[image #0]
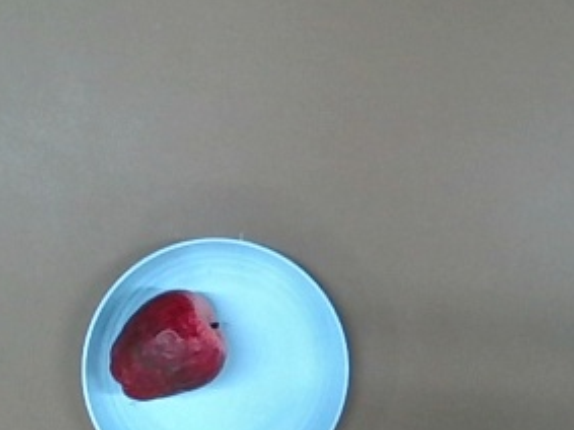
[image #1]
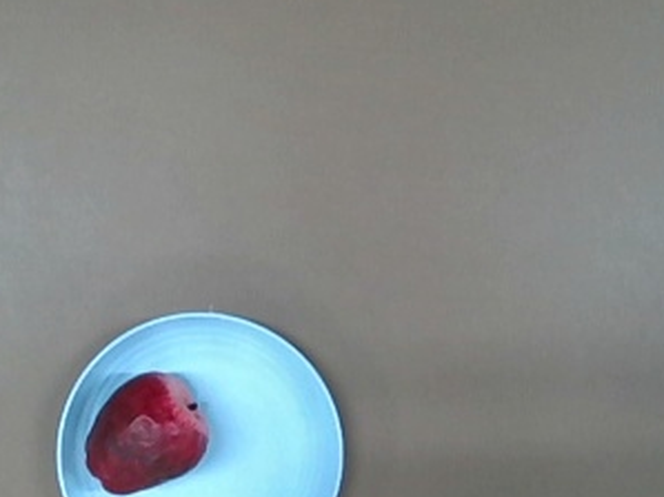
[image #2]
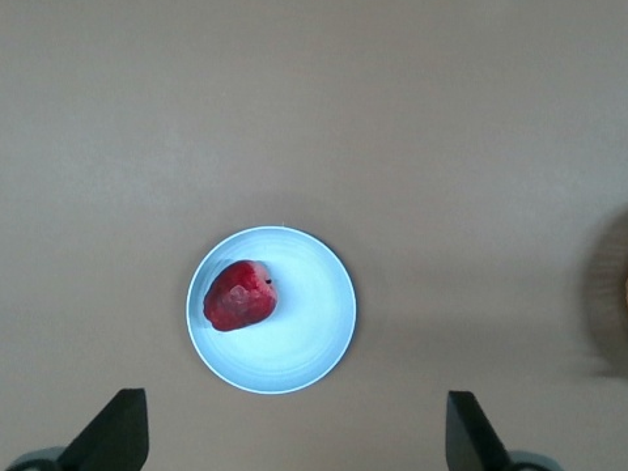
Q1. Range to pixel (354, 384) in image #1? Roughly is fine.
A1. 62 cm

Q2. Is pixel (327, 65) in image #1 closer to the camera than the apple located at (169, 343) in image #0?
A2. No

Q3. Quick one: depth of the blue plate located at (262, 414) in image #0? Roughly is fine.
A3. 60 cm

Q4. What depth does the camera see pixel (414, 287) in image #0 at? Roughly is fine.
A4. 62 cm

